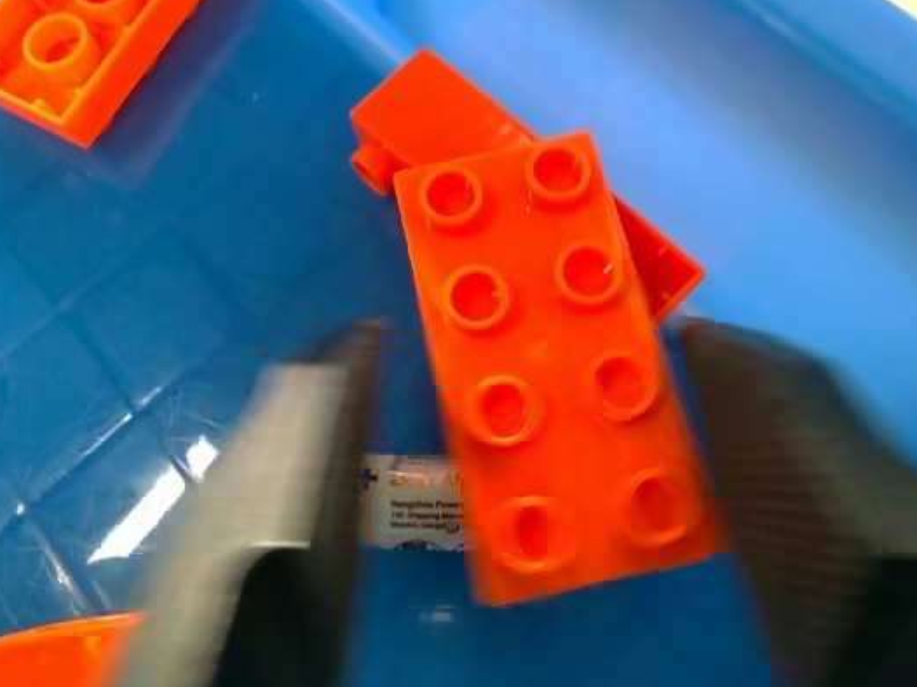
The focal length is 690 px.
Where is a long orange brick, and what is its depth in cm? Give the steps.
Position in the image: (548, 365)
Endpoints: (506, 147), (599, 582)
Span in pixels = sqrt((599 - 506)**2 + (582 - 147)**2) = 445 px
Real span ~ 6.1 cm
Distance from the camera = focal length * real span / span in pixels = 690 * 6.1 / 445 = 9.5 cm
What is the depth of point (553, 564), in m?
0.08
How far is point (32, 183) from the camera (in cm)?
13.4
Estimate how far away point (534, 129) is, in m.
0.12
